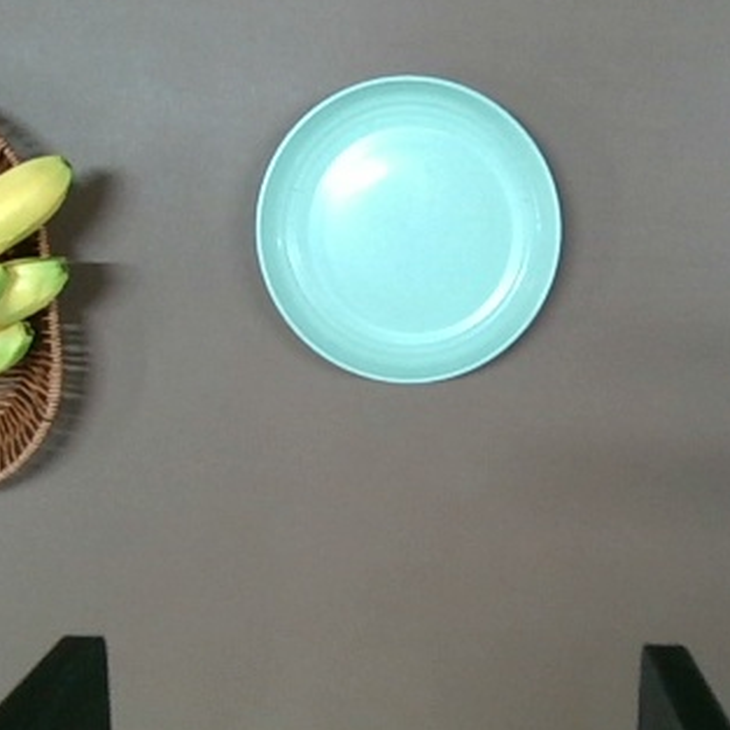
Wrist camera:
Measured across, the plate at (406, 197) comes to 19.8 centimeters.
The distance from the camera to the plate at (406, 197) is 60.6 centimeters.
